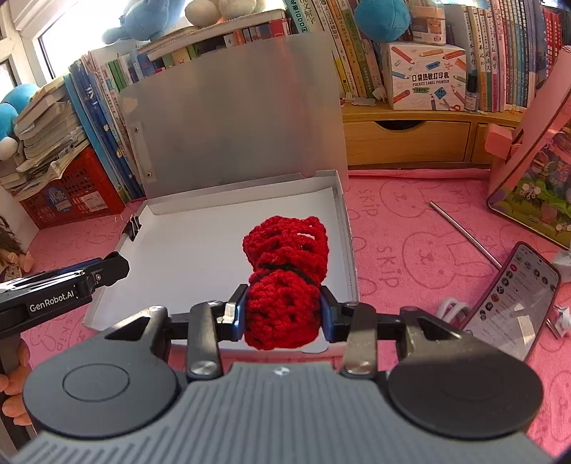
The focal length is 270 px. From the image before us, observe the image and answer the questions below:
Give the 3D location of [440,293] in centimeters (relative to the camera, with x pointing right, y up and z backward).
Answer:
(15.4, -6.5, -22.2)

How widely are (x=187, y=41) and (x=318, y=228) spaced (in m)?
0.33

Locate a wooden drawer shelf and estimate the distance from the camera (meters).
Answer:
(407, 139), 0.336 meters

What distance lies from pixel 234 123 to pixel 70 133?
11.41 inches

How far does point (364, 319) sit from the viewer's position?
0.08m

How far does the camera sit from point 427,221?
0.29 meters

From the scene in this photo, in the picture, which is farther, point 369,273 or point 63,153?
point 63,153

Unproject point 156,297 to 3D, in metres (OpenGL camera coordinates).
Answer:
(-0.150, -0.083, -0.280)

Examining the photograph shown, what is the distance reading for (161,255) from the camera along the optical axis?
1.079 feet

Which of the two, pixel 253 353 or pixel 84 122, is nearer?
pixel 253 353

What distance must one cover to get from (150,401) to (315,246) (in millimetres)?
110

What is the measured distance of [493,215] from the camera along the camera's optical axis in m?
0.27

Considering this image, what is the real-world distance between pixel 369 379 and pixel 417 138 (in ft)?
1.20

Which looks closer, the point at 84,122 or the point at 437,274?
the point at 437,274

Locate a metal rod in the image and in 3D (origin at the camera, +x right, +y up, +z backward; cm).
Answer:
(464, 233), at (21.3, -0.7, -26.0)

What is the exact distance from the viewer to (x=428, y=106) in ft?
1.00

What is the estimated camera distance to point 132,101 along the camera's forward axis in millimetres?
320

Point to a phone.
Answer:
(514, 300)

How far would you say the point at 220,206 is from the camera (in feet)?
1.24

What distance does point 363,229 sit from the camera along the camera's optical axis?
0.985 feet
